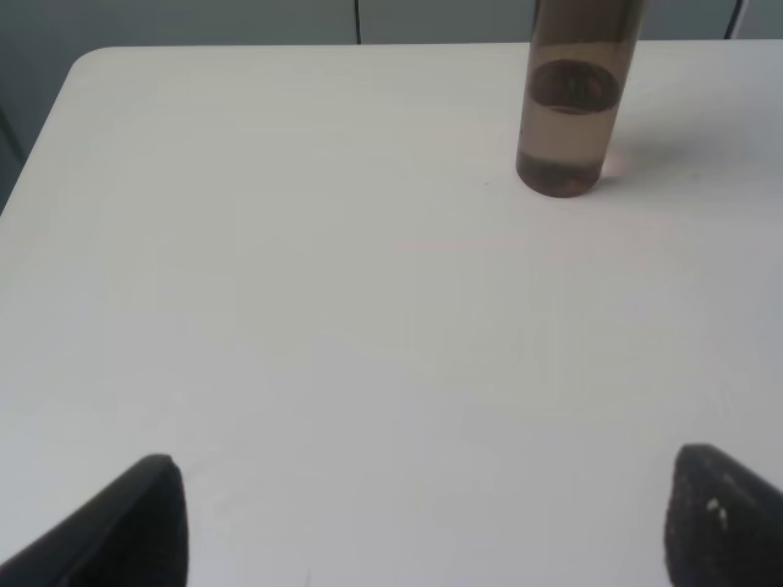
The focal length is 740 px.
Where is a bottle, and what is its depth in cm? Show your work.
Pixel: (582, 43)
Endpoints: (525, 88), (620, 101)
Size in pixels = √((620 − 525)² + (101 − 88)²) = 96 px
Real size ≈ 6.1 cm
Depth = focal length × real size / size in pixels = 740 × 6.1 / 96 = 47.0 cm
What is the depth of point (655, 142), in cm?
57.9
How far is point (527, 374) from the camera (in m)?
0.435
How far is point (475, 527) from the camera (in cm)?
37.2
